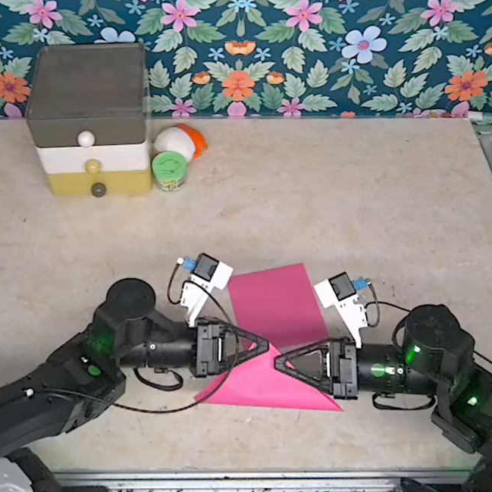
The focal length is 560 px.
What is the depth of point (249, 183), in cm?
111.8
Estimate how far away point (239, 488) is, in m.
0.782
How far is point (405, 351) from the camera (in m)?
0.633
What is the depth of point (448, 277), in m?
0.987
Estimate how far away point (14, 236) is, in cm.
104.3
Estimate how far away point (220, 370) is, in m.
0.677
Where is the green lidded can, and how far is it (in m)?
(171, 168), 1.076 m
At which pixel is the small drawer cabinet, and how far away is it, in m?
(86, 116), 0.949 m
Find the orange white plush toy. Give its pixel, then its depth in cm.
(185, 139), 111.8 cm
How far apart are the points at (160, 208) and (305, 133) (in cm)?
36.7
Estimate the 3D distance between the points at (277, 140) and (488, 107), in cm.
48.8
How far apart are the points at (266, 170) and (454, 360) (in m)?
0.603
